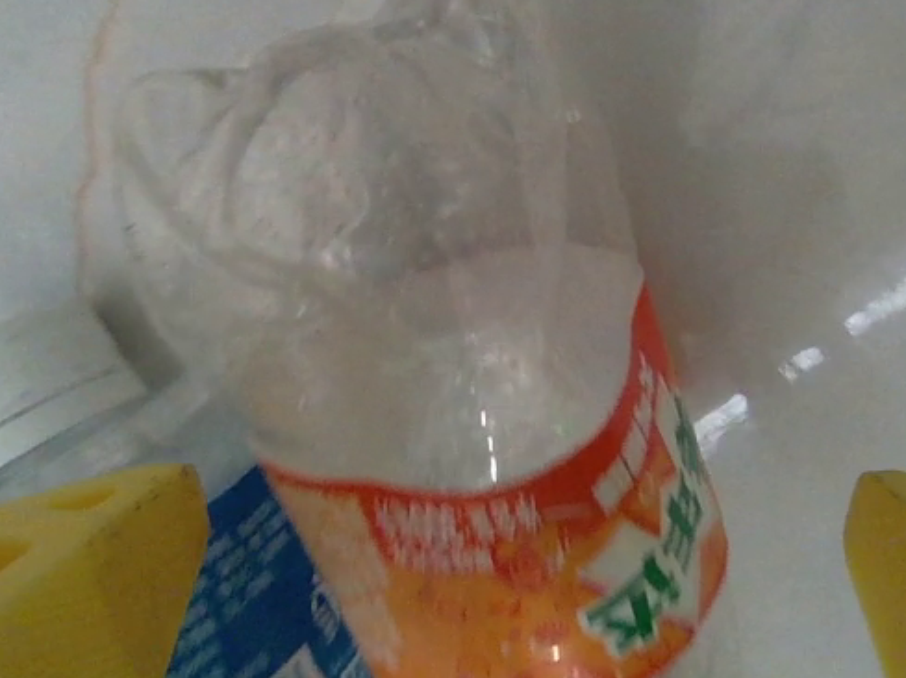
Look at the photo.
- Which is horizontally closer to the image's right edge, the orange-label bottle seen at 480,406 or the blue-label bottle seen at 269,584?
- the orange-label bottle
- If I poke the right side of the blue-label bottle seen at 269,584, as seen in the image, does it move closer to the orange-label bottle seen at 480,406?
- no
